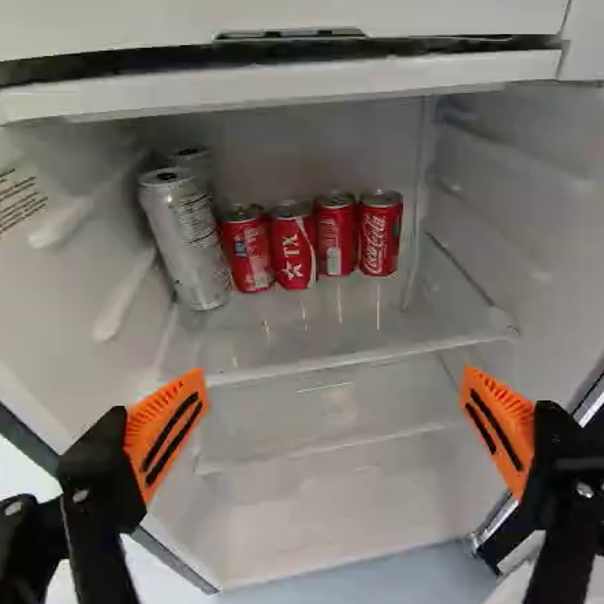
Operator: How far does the camera sit from the small red can at [291, 226] in mm?
Robot: The camera's distance to the small red can at [291, 226] comes out to 376 mm.
Operator: Compare the endmost can at [174, 196] with the small red can at [291, 226] and say which is bigger.
Robot: Setting the endmost can at [174, 196] against the small red can at [291, 226], the bigger one is the endmost can.
Operator: teleop here, will the small red can at [291, 226] fit between the pads at 100 mm open?
Robot: yes
